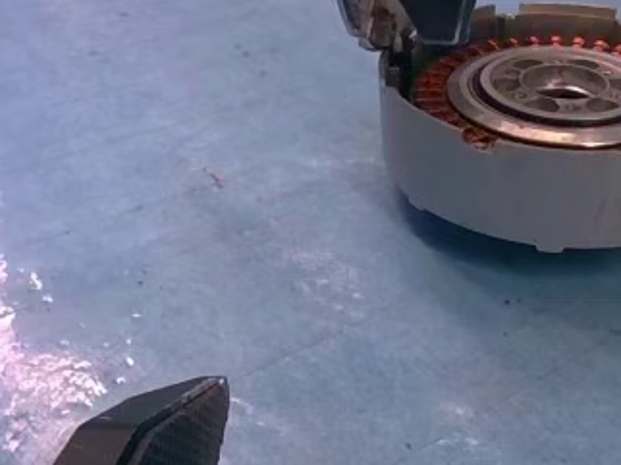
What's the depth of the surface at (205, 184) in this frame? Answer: 216mm
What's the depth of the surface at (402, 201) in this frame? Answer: 208mm
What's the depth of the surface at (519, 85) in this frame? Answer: 200mm
